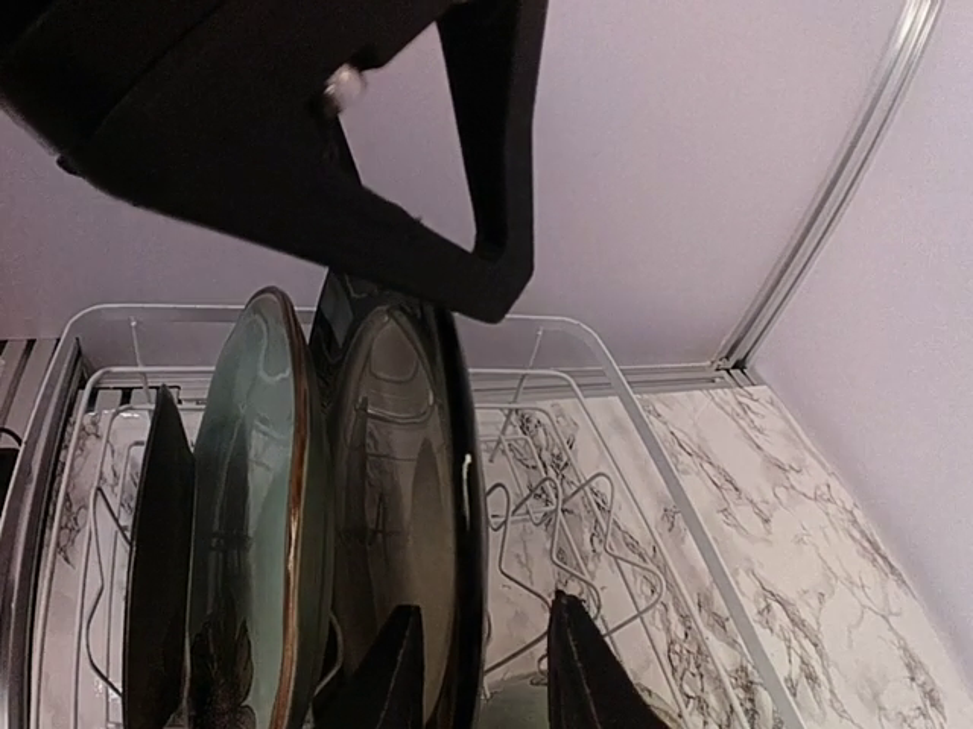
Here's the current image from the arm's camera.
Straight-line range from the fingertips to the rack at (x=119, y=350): 40.4cm.
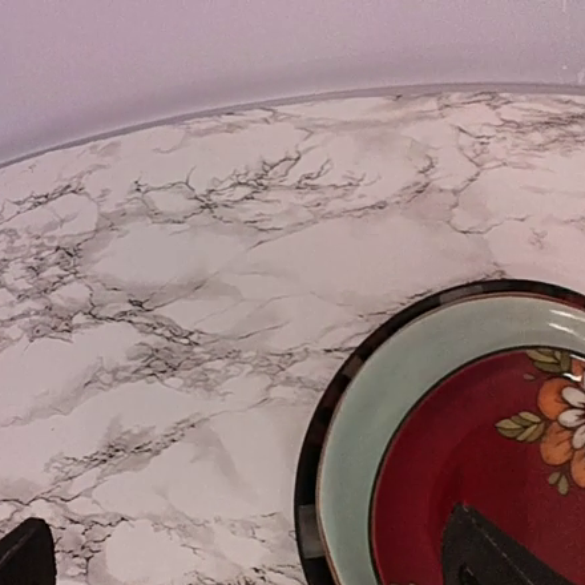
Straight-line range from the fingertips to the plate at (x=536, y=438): 17.1cm.
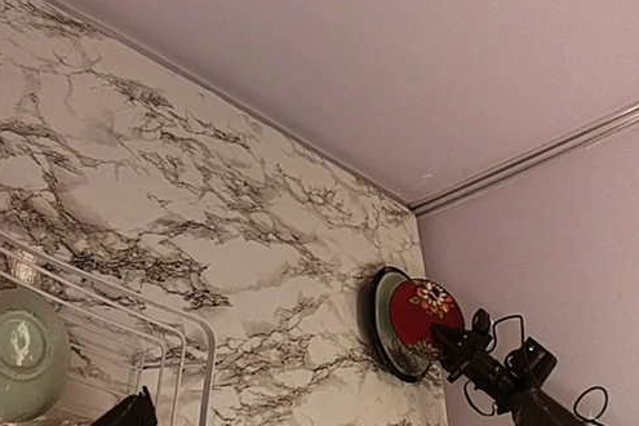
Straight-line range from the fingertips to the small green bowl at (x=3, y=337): 27.6cm.
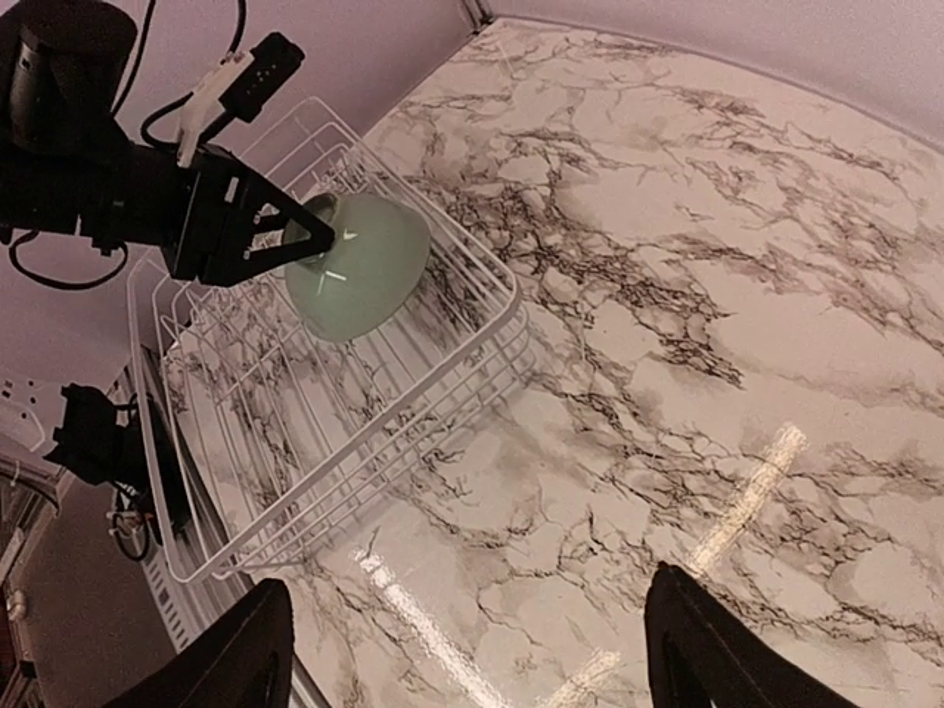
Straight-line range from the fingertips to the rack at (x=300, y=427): 38.9cm.
